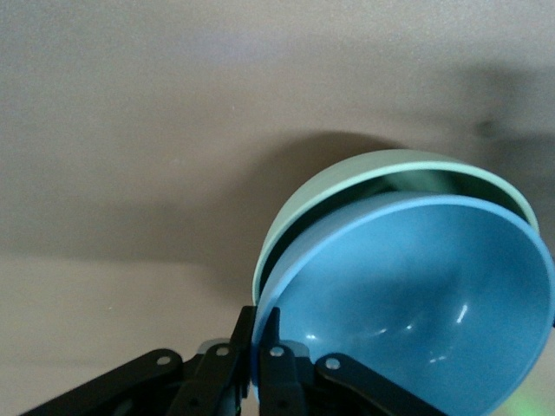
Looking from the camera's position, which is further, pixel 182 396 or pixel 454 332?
pixel 454 332

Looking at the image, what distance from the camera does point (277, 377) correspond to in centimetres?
10.0

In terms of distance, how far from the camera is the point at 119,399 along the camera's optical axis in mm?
94

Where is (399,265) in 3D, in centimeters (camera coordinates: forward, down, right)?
(18.0, 2.9, 6.4)

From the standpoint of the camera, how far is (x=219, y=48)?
0.487 ft

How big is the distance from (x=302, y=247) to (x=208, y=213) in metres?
0.084

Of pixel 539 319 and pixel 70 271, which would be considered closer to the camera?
pixel 539 319

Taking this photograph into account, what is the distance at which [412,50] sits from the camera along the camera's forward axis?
0.153 m

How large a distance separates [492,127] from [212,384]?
0.584ft

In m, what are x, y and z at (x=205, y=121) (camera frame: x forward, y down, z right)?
(0.166, -0.045, -0.037)

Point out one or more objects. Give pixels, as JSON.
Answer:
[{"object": "pale green bowl", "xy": [347, 186]}]

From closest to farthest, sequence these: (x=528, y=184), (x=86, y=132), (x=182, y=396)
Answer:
1. (x=182, y=396)
2. (x=86, y=132)
3. (x=528, y=184)

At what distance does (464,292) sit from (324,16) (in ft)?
0.489

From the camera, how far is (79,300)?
0.739 ft

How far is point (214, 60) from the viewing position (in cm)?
15.1

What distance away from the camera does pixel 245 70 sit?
15.4 cm

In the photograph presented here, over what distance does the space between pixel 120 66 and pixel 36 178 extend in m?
0.079

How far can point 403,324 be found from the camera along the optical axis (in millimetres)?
189
